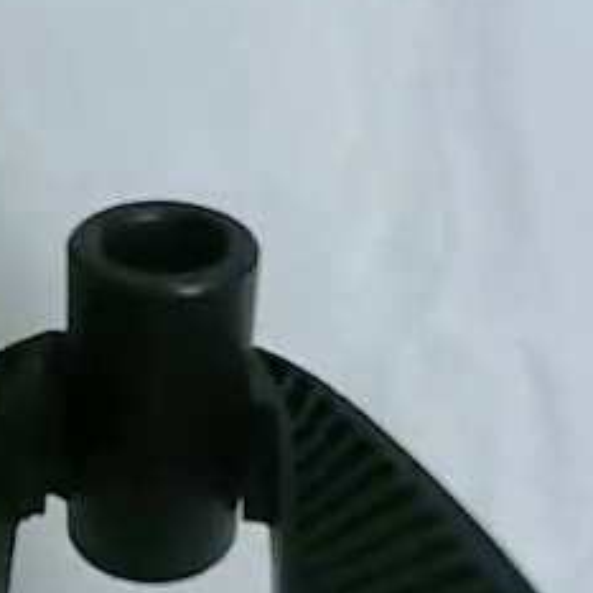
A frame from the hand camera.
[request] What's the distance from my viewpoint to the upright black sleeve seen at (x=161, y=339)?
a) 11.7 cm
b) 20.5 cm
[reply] a
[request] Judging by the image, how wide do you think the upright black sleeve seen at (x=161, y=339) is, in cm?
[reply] 2.2 cm.
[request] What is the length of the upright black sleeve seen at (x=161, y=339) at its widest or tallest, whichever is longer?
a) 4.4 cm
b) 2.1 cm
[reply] a
